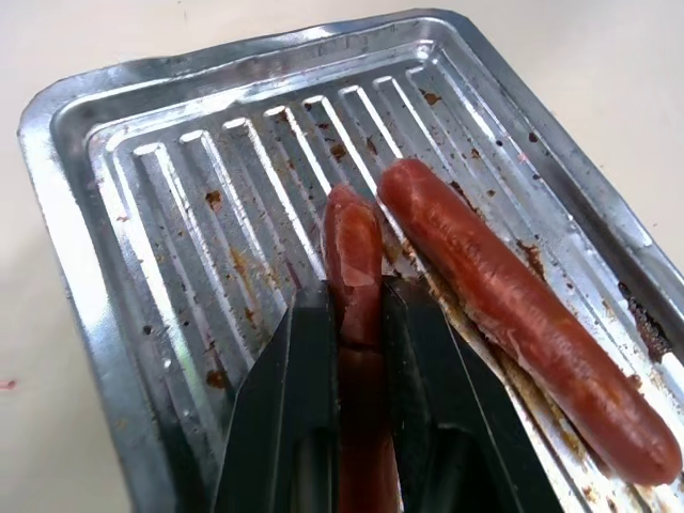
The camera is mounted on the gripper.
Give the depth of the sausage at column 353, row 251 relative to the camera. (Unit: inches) 3.6
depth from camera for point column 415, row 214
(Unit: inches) 4.2
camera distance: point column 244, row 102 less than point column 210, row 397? no
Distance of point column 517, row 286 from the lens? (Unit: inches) 3.9
